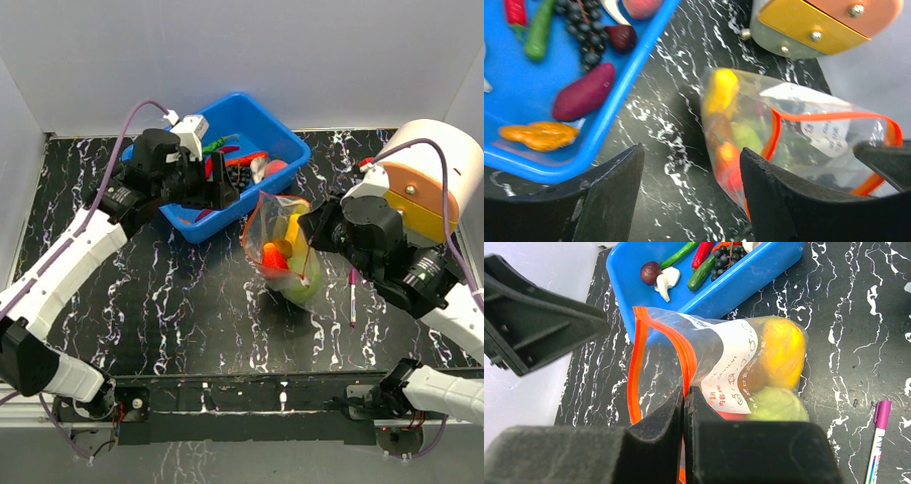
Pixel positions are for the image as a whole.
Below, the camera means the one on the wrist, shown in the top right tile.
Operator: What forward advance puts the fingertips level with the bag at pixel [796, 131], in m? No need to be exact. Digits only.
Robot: 0.05
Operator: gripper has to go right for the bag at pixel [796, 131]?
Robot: Yes
